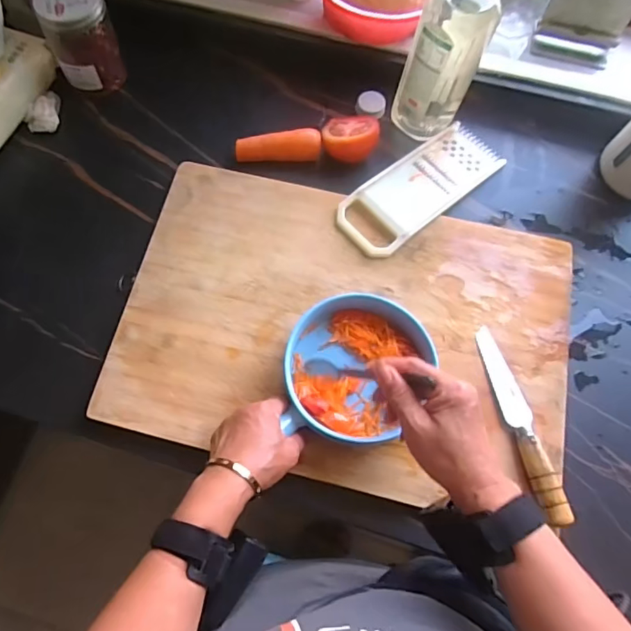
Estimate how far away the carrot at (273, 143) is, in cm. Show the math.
Endpoints: (234, 147), (321, 144)
Real span ≈ 11.3 cm
Apparent span = √((321 - 234)² + (147 - 144)²) = 87 px
Focal length ≈ 490 px
Depth = focal length × real span / apparent span = 490 × 11.3 / 87 = 63.6 cm
